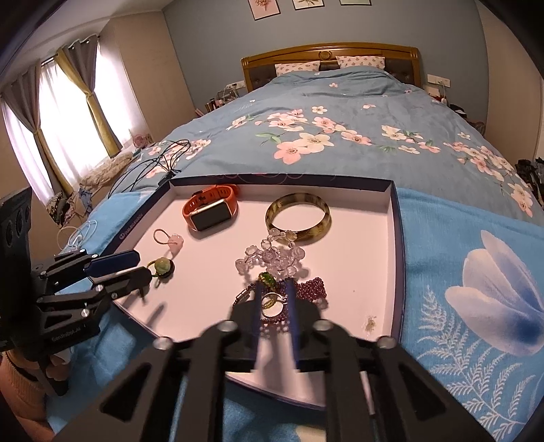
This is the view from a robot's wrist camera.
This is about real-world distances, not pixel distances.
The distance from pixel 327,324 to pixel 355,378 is 2.9 centimetres.
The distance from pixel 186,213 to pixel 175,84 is 282.9 centimetres.
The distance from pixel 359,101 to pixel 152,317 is 115.7 centimetres.
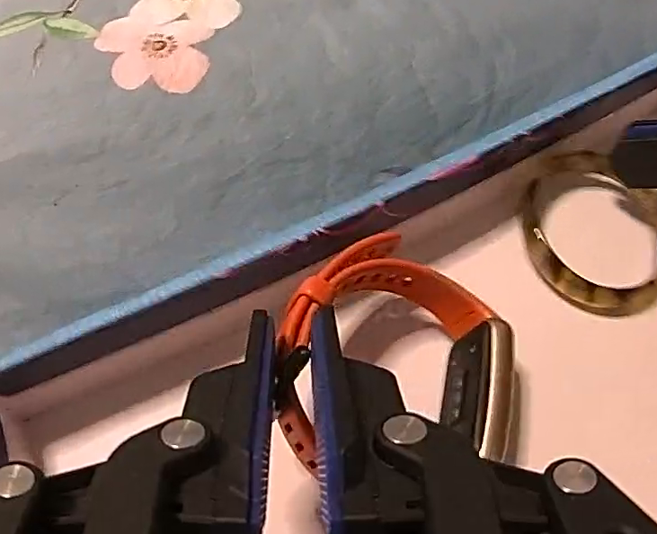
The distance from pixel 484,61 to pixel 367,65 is 8.7 centimetres.
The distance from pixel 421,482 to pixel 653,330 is 14.7 centimetres.
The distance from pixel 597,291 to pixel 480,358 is 6.2 centimetres.
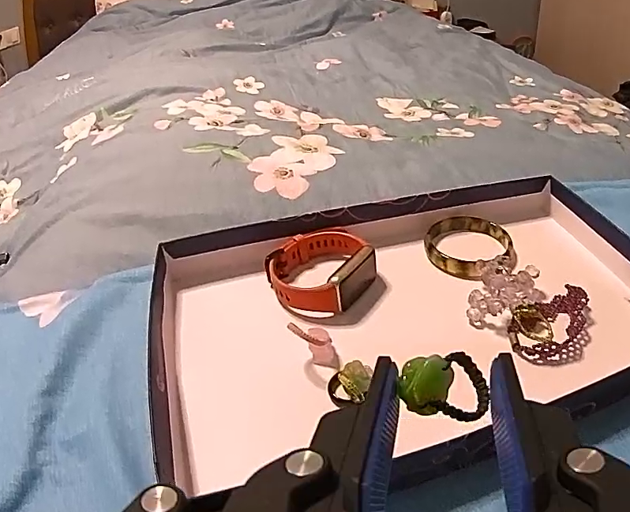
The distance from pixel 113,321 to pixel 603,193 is 40.2 centimetres.
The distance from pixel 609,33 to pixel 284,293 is 226.3 centimetres.
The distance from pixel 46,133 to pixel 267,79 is 46.3 centimetres.
